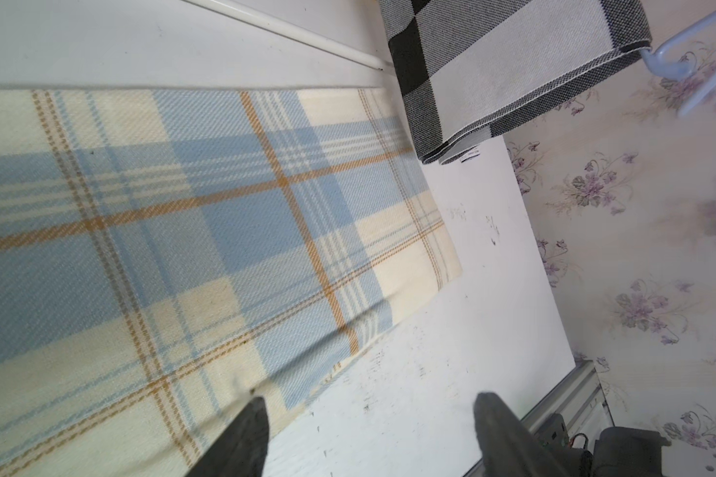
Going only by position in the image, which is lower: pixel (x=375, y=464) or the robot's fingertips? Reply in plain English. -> In the image, pixel (x=375, y=464) appears lower than the robot's fingertips.
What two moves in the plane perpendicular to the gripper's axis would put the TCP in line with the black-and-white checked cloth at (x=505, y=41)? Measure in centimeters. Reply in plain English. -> The sideways and vertical offset from the gripper's axis to the black-and-white checked cloth at (x=505, y=41) is 13.4 cm right and 9.0 cm up.
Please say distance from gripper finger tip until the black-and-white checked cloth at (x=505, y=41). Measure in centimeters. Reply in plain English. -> The black-and-white checked cloth at (x=505, y=41) is located 36.1 cm from the end effector's fingertips.
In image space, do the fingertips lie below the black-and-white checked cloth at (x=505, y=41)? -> Yes.
